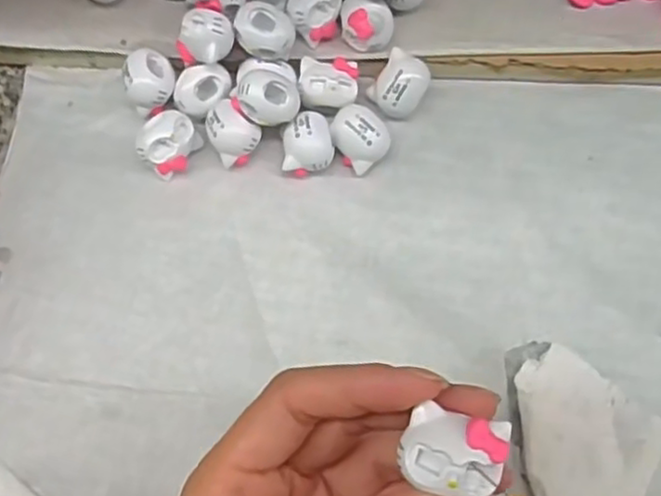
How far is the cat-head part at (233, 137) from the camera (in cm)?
28.9
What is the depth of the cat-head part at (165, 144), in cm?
28.8
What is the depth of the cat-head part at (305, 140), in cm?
28.7
